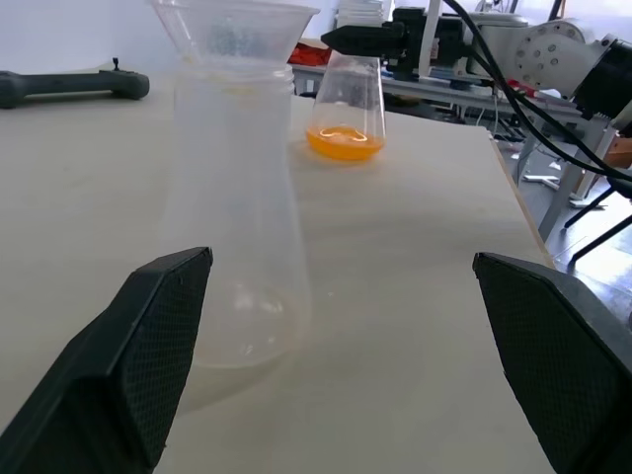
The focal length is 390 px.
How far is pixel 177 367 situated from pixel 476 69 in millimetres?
372

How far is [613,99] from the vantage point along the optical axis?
1.051ft

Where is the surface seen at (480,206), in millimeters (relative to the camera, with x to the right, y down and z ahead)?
(170, -32, 396)

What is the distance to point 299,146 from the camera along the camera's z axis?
0.490m

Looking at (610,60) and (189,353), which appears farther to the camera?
(610,60)

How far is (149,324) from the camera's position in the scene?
2.58 inches

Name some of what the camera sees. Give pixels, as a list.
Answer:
- clear funnel (234,31)

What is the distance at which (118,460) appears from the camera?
0.062 meters

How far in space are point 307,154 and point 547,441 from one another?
42.2 centimetres

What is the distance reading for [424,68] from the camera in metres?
0.353

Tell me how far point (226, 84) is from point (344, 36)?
0.271 meters

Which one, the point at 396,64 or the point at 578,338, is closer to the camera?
the point at 578,338

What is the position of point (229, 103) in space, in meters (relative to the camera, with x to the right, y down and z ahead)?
(-0.029, -0.047, 0.135)

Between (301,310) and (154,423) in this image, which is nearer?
(154,423)

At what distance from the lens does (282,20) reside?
12.7 cm

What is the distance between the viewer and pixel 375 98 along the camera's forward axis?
1.484ft

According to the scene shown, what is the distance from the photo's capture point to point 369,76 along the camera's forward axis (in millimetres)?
435

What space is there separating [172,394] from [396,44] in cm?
36.2
